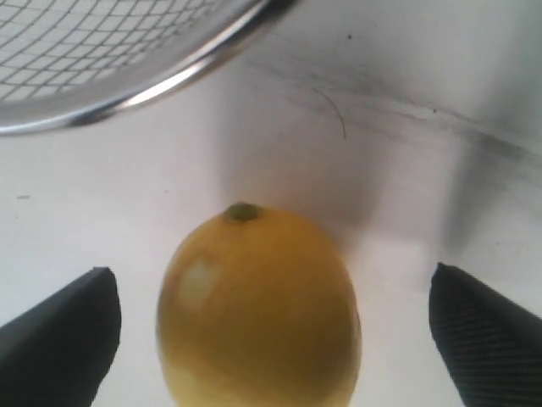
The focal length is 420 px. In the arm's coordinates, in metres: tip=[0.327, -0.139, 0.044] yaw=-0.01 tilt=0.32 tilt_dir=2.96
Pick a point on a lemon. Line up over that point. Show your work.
Lemon: pixel (258, 320)
Going straight down, the gripper lands at: (275, 295)
Error right in the picture ≈ 0.002 m
Error up in the picture ≈ 0.007 m (measured parallel to the ground, though from here the point appears below the landing spot)
Picture right, in the arm's axes = (cos(yaw), sin(yaw)) = (cos(-0.01), sin(-0.01)) = (1.000, -0.010)
Picture up, in the arm's axes = (-sin(yaw), cos(yaw)) = (0.010, 1.000)
Move = error right × picture right + error up × picture up = 0.002 × (1.000, -0.010) + 0.007 × (0.010, 1.000) = (0.002, 0.007) m
New position = tip + move = (0.327, -0.139) + (0.002, 0.007) = (0.329, -0.132) m
Length of the move = √(0.002² + 0.007²) = 0.007 m
Lined up to begin with (within 0.02 m)? 0.007 < 0.02, so yes
